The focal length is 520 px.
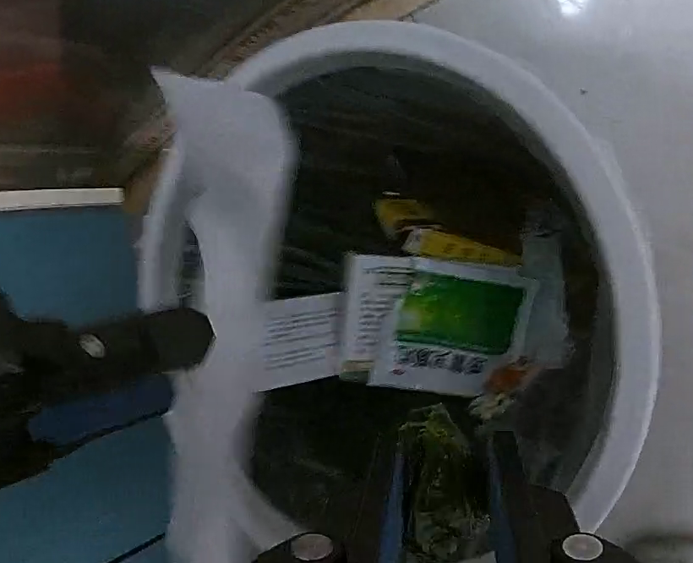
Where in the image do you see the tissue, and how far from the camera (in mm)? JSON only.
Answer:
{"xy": [227, 281], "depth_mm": 159}

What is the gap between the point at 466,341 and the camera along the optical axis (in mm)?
222

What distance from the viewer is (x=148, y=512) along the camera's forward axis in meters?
0.447

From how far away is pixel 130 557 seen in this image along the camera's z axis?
0.407 m

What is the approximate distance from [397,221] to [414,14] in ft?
0.953

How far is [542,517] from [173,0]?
0.500 meters

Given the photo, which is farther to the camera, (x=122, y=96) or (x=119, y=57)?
(x=122, y=96)

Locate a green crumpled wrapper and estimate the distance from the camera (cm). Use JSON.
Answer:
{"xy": [443, 484], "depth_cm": 10.8}

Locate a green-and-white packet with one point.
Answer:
(455,332)

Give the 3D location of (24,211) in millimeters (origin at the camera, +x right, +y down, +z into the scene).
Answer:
(-327, -73, 445)

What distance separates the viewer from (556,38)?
35.7 cm

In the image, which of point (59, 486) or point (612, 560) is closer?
point (612, 560)

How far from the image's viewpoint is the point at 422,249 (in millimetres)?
225

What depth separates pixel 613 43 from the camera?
1.089ft

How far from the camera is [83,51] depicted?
1.422 ft

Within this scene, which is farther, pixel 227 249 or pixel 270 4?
pixel 270 4

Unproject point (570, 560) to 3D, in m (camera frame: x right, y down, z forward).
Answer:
(0.031, 0.040, 0.062)

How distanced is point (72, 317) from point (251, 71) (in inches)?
15.07

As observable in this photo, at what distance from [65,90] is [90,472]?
385 millimetres

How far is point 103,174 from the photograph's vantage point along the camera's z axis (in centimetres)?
69.3
